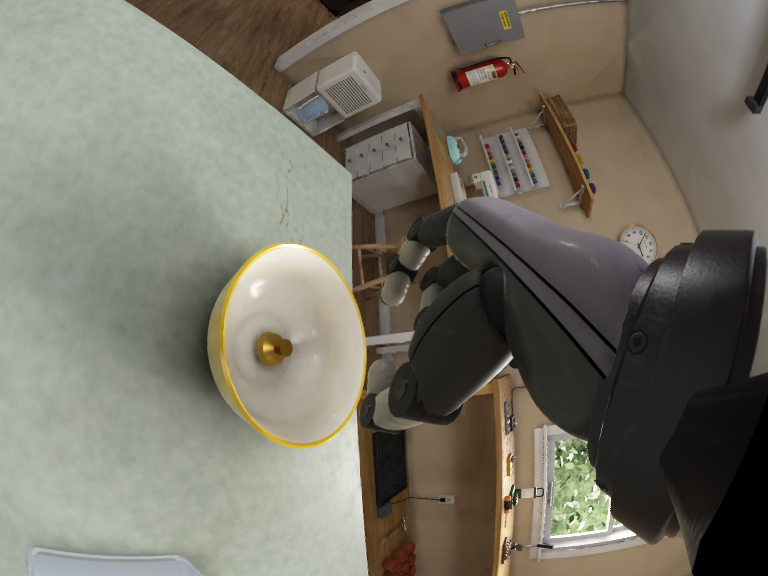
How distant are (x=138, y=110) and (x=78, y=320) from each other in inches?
6.40

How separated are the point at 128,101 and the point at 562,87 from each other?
2641 mm

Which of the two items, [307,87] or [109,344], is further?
[307,87]

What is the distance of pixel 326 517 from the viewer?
0.243 metres

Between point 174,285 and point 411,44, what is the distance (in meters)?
2.065

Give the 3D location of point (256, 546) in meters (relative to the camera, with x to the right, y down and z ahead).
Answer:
(-0.106, 0.215, 0.164)

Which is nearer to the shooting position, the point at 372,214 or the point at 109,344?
the point at 109,344

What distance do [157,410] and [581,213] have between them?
7.134ft

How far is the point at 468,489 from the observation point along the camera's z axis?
1574mm

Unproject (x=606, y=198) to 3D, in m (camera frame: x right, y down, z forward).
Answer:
(1.513, -0.609, 1.559)

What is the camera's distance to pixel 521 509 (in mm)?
1367

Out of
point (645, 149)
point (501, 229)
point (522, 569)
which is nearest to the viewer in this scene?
point (501, 229)

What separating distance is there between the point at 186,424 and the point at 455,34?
6.870 feet

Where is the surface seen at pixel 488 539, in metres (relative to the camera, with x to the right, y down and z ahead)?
(0.696, 1.676, 1.389)

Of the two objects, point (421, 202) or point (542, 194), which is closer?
point (542, 194)

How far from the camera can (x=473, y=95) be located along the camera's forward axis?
6.156 feet

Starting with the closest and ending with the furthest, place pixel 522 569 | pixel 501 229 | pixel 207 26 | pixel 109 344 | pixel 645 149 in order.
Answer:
pixel 501 229 → pixel 109 344 → pixel 207 26 → pixel 522 569 → pixel 645 149

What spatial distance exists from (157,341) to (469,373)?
190 millimetres

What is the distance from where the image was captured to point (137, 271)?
14.8 centimetres

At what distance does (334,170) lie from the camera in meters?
0.391

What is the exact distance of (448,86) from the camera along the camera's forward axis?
5.931ft

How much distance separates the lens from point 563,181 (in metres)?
1.740

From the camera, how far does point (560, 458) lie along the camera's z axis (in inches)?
240.69
